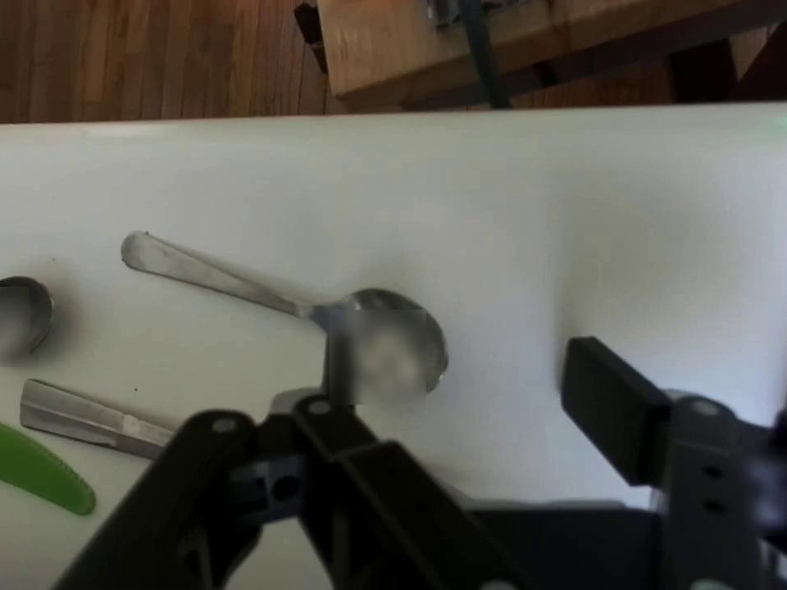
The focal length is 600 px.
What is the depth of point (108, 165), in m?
0.232
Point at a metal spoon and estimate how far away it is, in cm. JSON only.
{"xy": [208, 274], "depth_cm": 21.4}
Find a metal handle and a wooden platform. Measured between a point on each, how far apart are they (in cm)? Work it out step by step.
Metal handle: pixel (79, 419), depth ≈ 23.4 cm
Wooden platform: pixel (380, 70), depth ≈ 27.3 cm
Offset across the image ≈ 19.2 cm
Depth offset = 27.3 - 23.4 = 3.9 cm
Total distance = sqrt(offset across the image^2 + depth offset^2) = sqrt(19.2^2 + 3.9^2) = 19.6 cm
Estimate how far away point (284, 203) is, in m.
0.204
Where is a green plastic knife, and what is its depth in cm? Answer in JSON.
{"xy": [9, 459], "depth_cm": 24.6}
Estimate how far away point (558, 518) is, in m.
0.093
